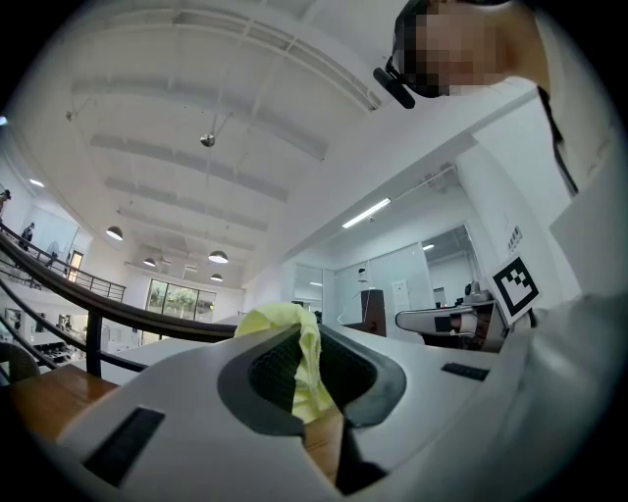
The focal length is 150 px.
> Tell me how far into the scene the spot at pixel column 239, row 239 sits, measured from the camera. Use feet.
16.4 feet or so.
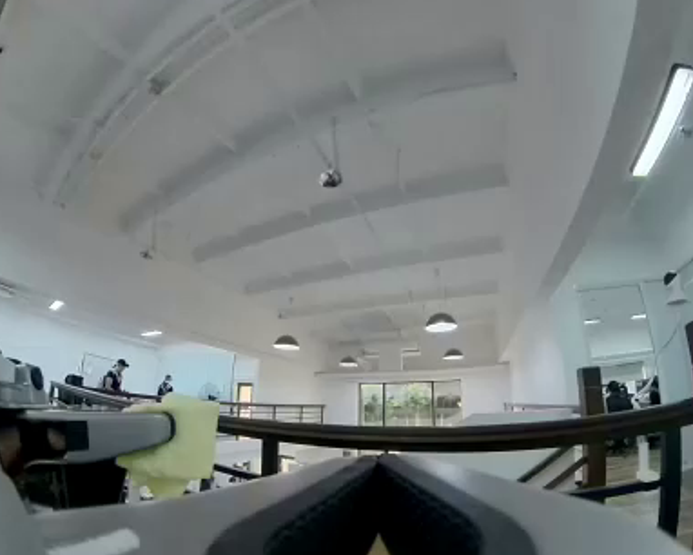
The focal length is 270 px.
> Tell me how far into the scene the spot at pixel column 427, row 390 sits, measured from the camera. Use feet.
19.2 feet or so.
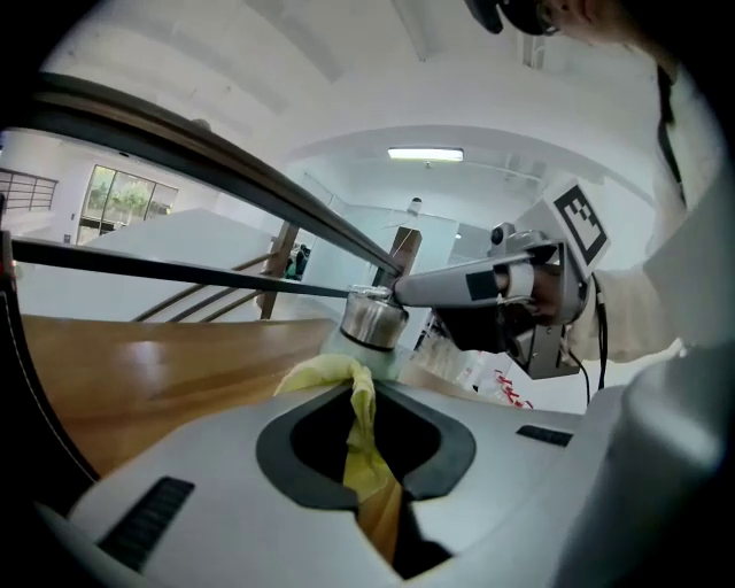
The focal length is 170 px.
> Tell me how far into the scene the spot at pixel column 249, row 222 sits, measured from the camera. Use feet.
9.0 feet or so.
